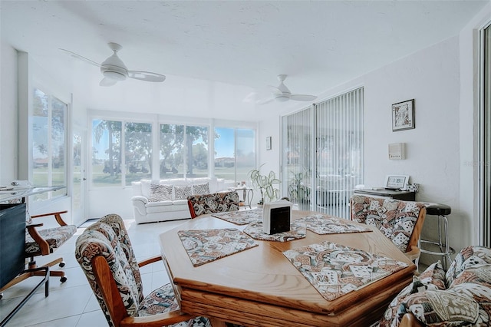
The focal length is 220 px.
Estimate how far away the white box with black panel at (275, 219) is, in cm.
146.3
